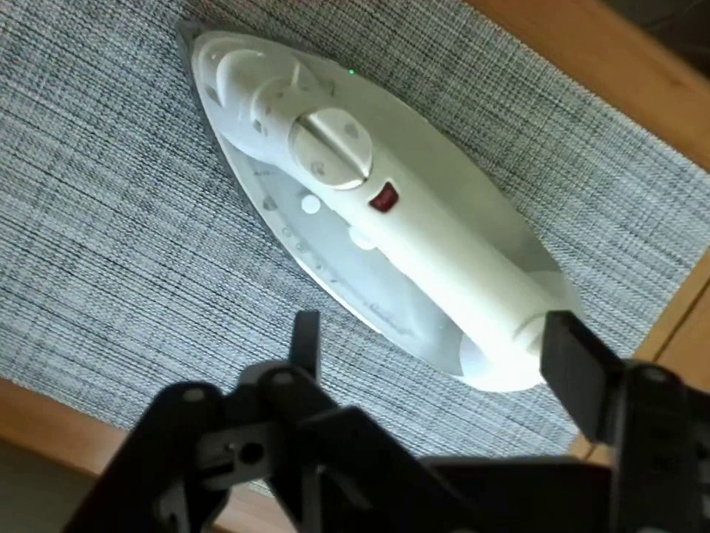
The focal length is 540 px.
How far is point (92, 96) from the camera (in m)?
0.302
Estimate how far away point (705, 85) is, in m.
0.334
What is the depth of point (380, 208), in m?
0.205
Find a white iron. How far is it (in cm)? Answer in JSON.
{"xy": [388, 215], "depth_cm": 20.6}
